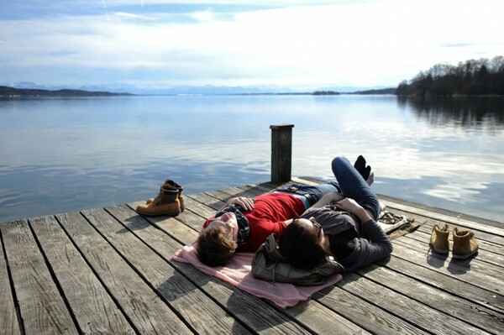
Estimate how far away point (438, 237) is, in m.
3.979
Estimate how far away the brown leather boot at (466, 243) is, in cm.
385.0
